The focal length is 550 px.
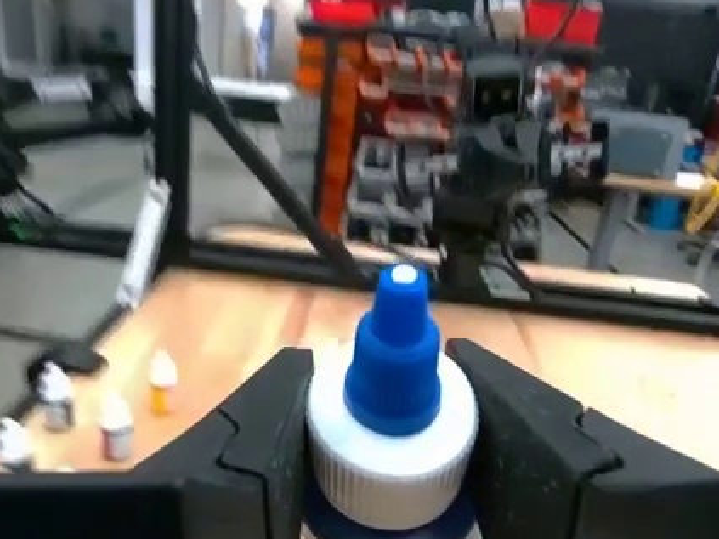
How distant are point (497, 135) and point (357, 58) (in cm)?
197.8

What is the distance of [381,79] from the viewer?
88.38 inches

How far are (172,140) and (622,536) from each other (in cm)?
62.7

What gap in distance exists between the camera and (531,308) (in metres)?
0.676

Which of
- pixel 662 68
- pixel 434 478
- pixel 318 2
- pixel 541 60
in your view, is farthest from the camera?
pixel 662 68

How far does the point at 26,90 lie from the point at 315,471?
76.6 cm

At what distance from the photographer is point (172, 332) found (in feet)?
1.747

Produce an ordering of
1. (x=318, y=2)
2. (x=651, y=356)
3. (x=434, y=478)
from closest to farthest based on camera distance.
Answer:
(x=434, y=478)
(x=651, y=356)
(x=318, y=2)

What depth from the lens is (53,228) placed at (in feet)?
2.235

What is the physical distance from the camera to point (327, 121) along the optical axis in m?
2.457

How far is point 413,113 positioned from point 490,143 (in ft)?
5.980

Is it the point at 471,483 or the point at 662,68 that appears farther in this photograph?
the point at 662,68

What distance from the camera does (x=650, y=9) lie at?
3.714m

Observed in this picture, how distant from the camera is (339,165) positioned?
2.471m

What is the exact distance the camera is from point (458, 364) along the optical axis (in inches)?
3.87

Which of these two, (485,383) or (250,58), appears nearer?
(485,383)

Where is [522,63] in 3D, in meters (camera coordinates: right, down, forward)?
(0.144, -0.182, 0.495)

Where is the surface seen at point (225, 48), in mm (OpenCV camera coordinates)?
(-1067, -1750, 4292)

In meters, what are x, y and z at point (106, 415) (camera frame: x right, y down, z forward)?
(-0.168, 0.097, 0.356)

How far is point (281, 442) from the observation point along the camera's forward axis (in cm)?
6.9

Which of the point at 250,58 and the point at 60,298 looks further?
the point at 250,58

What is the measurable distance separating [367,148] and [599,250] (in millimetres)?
1188
